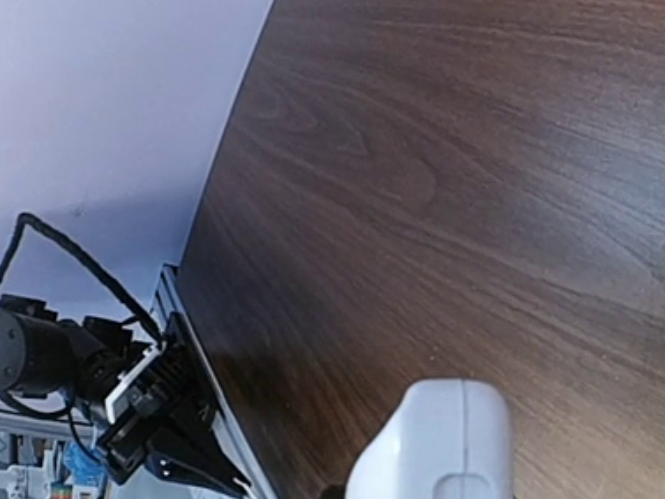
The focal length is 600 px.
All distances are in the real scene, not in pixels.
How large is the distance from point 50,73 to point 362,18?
0.417m

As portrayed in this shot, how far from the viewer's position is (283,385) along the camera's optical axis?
472 millimetres

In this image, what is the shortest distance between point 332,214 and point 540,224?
0.204 metres

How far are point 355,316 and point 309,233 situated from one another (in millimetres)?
103

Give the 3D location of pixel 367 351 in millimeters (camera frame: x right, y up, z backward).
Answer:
(22, -66, -382)

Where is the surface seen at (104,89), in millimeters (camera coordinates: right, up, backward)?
(-289, 193, -696)

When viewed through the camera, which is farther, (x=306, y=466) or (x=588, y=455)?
(x=306, y=466)

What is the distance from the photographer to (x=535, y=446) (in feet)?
0.835

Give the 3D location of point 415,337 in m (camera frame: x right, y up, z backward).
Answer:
(0.047, -0.051, -0.343)

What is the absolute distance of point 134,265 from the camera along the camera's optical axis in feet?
2.619

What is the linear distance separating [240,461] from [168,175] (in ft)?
1.329

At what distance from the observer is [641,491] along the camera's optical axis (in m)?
0.204

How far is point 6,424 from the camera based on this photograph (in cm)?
79.7

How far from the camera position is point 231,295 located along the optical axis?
59.7cm

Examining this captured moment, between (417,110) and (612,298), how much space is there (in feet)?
0.657

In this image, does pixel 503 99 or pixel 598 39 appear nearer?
pixel 598 39

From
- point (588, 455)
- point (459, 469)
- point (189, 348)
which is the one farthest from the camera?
point (189, 348)

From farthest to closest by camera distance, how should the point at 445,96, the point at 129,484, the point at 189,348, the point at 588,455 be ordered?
the point at 129,484
the point at 189,348
the point at 445,96
the point at 588,455

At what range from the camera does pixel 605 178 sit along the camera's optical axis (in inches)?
9.79

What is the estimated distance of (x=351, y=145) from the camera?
0.449 m

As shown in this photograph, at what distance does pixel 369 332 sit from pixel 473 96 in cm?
16.2

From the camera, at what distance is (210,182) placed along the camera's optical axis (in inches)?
28.79

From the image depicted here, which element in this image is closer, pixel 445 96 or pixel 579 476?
pixel 579 476
